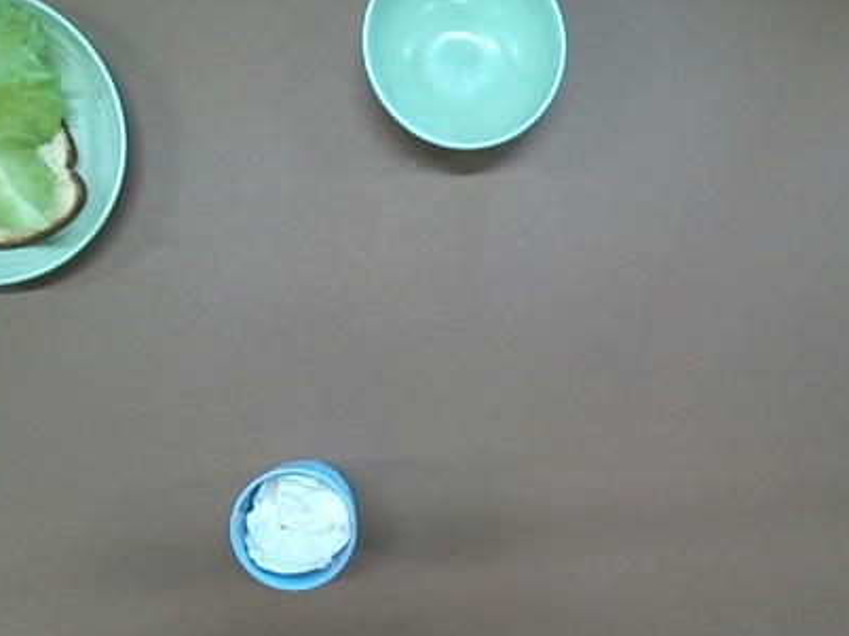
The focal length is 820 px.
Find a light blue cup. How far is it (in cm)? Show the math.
Location: (461, 39)
Endpoints: (364, 43), (564, 43)
Size in pixels = 564 - 364 = 200 px
Actual size ≈ 13.5 cm
Depth = focal length * actual size / size in pixels = 820 * 13.5 / 200 = 55.4 cm
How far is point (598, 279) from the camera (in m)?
0.617
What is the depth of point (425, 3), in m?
0.561
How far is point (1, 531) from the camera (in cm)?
60.1
